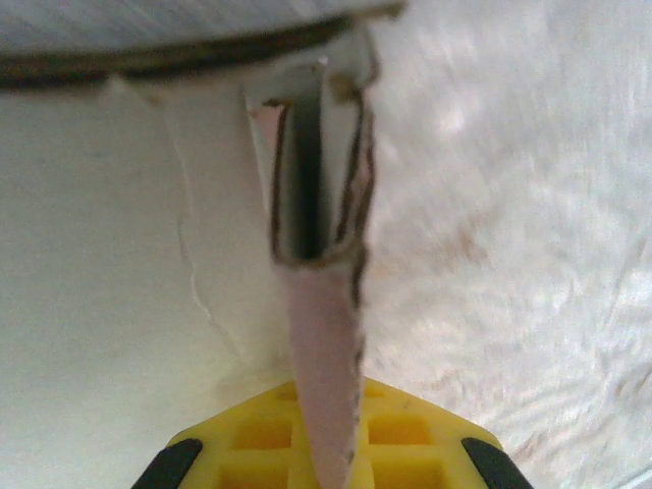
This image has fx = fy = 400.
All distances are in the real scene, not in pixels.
Straight-line distance, the spot at x=222, y=131 to the spot at x=426, y=131: 4 cm.
Comparing the spot at x=426, y=131 with the spot at x=498, y=294, the nearer to the camera is the spot at x=426, y=131.
As far as I can tell, the spot at x=222, y=131 is 7 cm from the camera.
The range from the camera to the spot at x=287, y=356 is 10 cm.
The picture puts the spot at x=6, y=271 at a depth of 7 cm.
